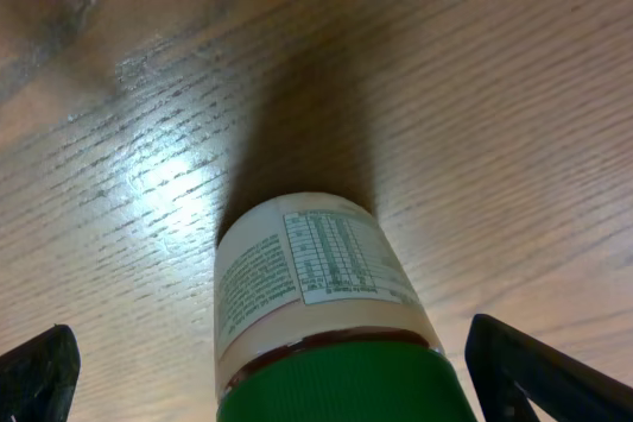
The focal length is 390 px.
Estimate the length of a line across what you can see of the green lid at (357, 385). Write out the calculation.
Physical span ≈ 5.3 cm
Edge pixels: (238, 385), (459, 385)
Span in the image = 459 − 238 = 221 px
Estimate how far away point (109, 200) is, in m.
0.132
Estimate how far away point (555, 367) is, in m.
0.067
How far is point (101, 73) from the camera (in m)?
0.105
